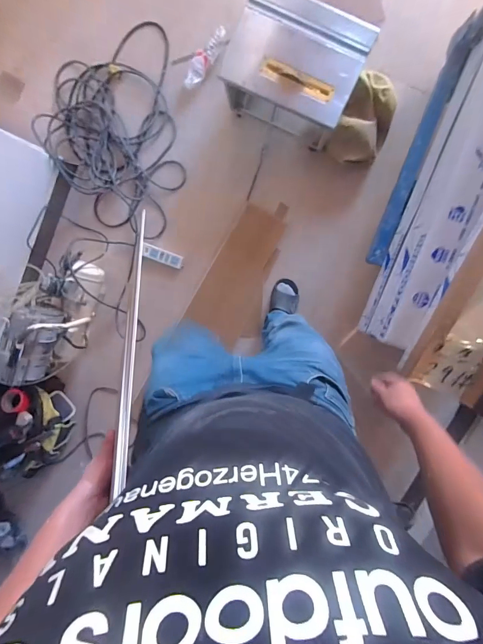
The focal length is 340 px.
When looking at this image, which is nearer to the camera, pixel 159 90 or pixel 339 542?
pixel 339 542

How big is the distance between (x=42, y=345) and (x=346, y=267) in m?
1.229

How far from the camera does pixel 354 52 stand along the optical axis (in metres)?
1.011

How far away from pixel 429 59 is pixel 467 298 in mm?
1047

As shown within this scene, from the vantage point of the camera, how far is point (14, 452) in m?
1.443

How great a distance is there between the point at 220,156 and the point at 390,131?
749mm

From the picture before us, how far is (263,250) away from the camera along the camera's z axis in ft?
5.156

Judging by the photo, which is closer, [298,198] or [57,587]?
[57,587]

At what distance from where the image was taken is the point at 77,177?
1.367 meters

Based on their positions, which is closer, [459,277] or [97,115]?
[459,277]

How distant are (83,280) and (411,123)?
146.7 cm

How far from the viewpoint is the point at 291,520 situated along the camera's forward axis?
0.227m

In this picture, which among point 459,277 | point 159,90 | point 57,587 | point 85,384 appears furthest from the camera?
point 85,384

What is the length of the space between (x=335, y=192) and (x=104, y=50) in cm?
110.2

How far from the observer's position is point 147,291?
4.794 feet

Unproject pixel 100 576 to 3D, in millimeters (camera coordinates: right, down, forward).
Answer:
(-86, 155, 210)

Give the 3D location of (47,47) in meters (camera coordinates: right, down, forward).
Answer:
(-0.766, -1.087, 1.309)

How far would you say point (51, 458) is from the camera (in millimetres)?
1576

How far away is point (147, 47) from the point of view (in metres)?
1.323

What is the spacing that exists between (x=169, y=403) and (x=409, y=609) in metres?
0.468

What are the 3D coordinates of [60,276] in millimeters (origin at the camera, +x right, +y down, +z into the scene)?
(-659, -167, 1223)

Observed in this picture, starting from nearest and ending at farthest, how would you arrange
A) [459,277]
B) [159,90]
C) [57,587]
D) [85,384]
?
[57,587], [459,277], [159,90], [85,384]

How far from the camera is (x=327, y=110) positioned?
1.054 metres
